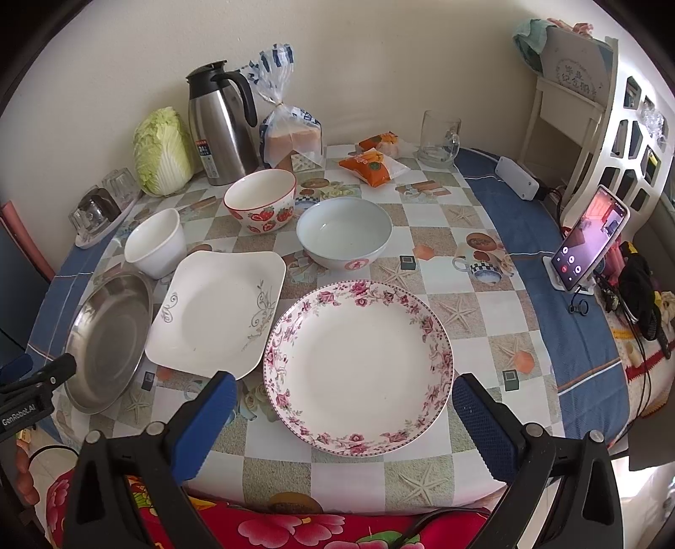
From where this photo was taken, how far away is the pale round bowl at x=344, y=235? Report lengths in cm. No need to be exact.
around 34 cm

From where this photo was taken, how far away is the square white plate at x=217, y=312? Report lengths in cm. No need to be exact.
around 30 cm

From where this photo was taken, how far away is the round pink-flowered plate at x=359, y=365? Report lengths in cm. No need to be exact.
around 26 cm

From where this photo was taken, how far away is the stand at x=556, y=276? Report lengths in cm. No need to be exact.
around 31 cm

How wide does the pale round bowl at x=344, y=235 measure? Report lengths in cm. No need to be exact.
around 11 cm

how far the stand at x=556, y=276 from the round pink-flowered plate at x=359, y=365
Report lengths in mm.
around 340 mm

